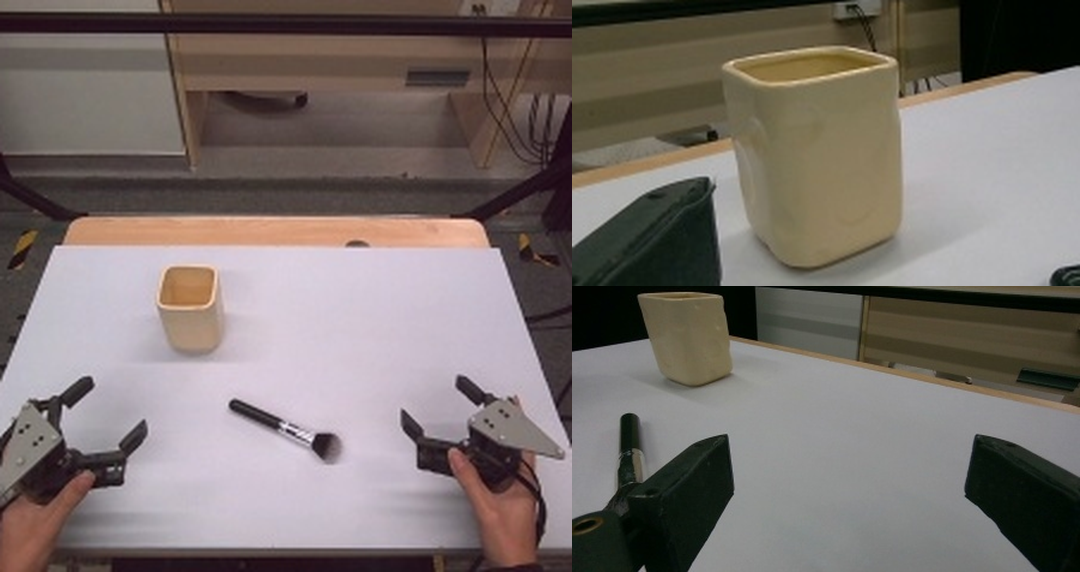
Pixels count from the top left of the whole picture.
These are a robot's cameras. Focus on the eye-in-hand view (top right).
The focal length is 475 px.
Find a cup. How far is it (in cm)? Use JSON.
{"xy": [815, 155], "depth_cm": 23.8}
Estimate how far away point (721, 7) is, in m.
1.098
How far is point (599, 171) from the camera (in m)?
0.455
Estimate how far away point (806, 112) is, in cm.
22.7
